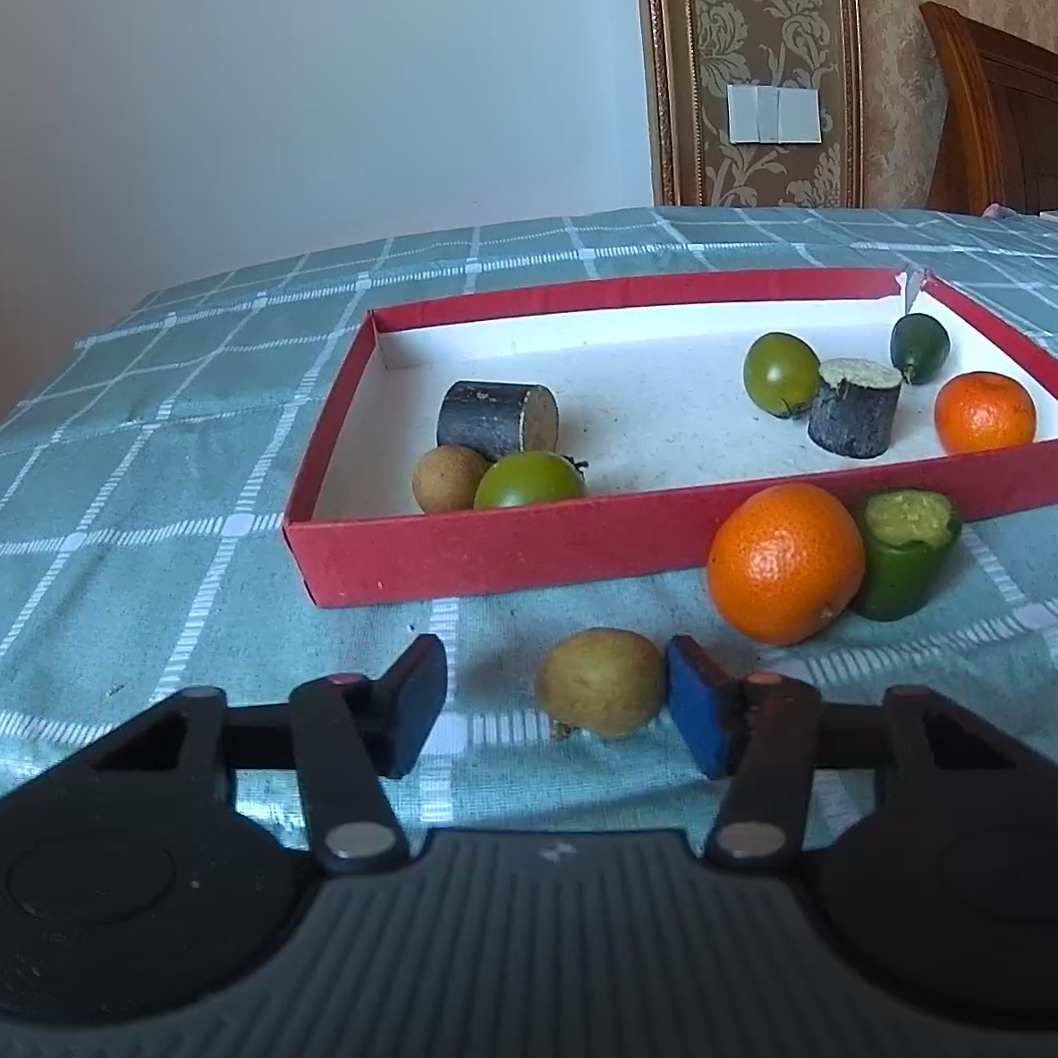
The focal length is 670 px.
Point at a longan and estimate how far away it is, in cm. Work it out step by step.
Position in the image: (599, 682)
Opposite edges: (596, 736), (604, 628)
Apparent span = √((604 - 596)² + (736 - 628)²) = 108 px
Physical span ≈ 2.5 cm
Distance = focal length · physical span / apparent span = 670 · 2.5 / 108 = 15.5 cm
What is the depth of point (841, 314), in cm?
34.8
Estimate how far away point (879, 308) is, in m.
0.35
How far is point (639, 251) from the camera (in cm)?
50.9
